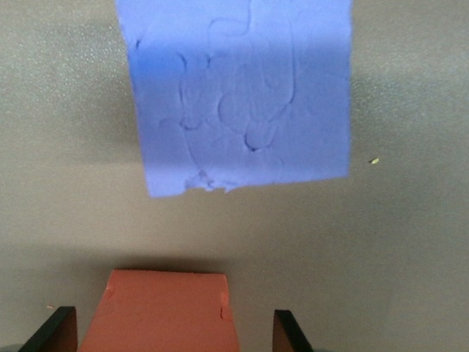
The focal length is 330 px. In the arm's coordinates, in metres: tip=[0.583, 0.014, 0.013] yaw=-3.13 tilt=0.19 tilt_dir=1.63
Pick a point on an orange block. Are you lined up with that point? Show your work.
Orange block: at (163, 329)
Going straight down, the gripper lands at: (175, 328)
Error right in the picture ≈ -0.003 m
Error up in the picture ≈ 0.019 m
Picture right, in the arm's axes = (cos(yaw), sin(yaw)) = (cos(-3.13), sin(-3.13)) = (-1.000, -0.012)
Picture up, in the arm's axes = (-sin(yaw), cos(yaw)) = (0.012, -1.000)
Move = error right × picture right + error up × picture up = -0.003 × (-1.000, -0.012) + 0.019 × (0.012, -1.000) = (0.003, -0.019) m
Target = tip + move = (0.583, 0.014) + (0.003, -0.019) = (0.586, -0.005) m
Length of the move = √(0.003² + (-0.019)²) = 0.019 m
Lined up (within 0.02 m)? 0.019 < 0.02, so yes
